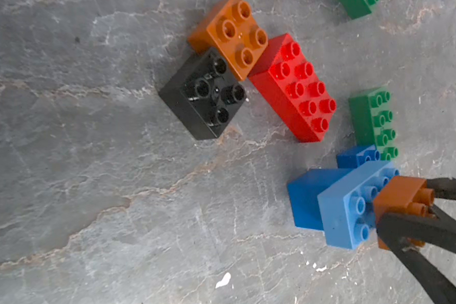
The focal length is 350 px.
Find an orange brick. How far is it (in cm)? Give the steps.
Location: (227, 31)
Edge pixels: (206, 15), (262, 52)
Span in the image = √((262 - 206)² + (52 - 15)²) = 67 px
Physical span ≈ 3.6 cm
Depth = focal length · physical span / span in the image = 350 · 3.6 / 67 = 18.8 cm
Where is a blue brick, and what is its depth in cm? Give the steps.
Location: (306, 206)
Edge pixels: (295, 224), (324, 169)
Span in the image = √((324 - 295)² + (224 - 169)²) = 62 px
Physical span ≈ 4.2 cm
Depth = focal length · physical span / span in the image = 350 · 4.2 / 62 = 23.7 cm
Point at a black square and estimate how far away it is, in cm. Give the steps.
Location: (203, 93)
Edge pixels: (178, 118), (233, 73)
Span in the image = √((233 - 178)² + (118 - 73)²) = 71 px
Physical span ≈ 3.6 cm
Depth = focal length · physical span / span in the image = 350 · 3.6 / 71 = 17.7 cm
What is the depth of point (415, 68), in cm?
40.0
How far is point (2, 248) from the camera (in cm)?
13.0
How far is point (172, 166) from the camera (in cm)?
18.0
